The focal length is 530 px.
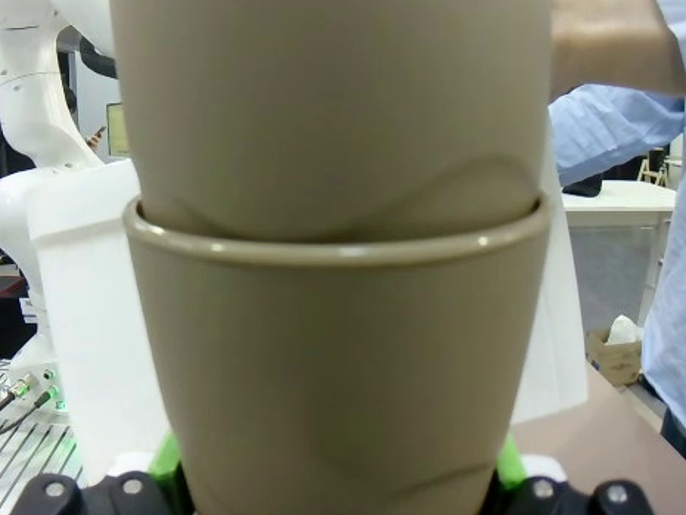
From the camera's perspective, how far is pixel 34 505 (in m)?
0.079

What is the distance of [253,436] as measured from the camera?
7.8cm

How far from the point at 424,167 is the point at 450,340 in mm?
24

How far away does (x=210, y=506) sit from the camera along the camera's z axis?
9.3cm

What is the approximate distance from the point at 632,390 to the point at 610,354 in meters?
0.248

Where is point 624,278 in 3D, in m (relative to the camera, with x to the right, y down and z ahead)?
(1.593, 0.124, 2.695)

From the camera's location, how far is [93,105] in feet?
16.354

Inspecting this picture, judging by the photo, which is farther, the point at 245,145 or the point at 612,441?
the point at 612,441

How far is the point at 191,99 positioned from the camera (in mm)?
65

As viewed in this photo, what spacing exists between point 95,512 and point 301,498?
0.043m

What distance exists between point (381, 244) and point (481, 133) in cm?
2.0

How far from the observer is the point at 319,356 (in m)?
0.071

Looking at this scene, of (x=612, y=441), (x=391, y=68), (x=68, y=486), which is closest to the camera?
(x=391, y=68)

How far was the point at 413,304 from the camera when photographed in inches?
2.71

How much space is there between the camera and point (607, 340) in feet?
7.418

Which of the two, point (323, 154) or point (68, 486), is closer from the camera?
point (323, 154)

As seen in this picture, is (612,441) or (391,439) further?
(612,441)

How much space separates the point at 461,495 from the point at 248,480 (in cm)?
3.9

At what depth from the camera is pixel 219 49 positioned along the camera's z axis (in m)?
0.061

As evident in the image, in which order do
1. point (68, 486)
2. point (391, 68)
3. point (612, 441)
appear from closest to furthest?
point (391, 68), point (68, 486), point (612, 441)

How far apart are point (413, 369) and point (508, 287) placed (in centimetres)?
1.8

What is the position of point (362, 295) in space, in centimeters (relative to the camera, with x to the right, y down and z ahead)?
(0.3, 0.5, 6.8)

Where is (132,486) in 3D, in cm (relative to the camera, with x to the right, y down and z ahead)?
(-4.2, 4.7, 9.4)
